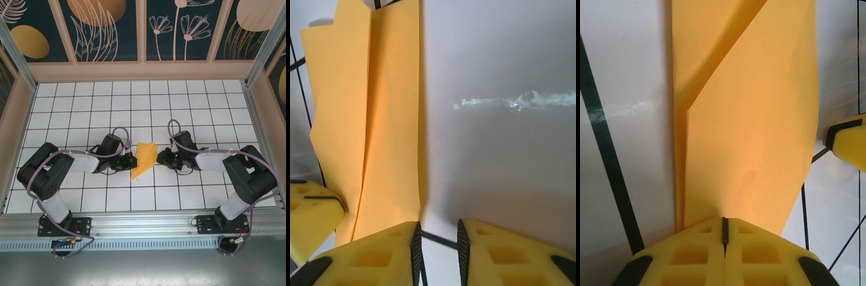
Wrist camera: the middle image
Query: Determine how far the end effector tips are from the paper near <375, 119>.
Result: 5.9 cm
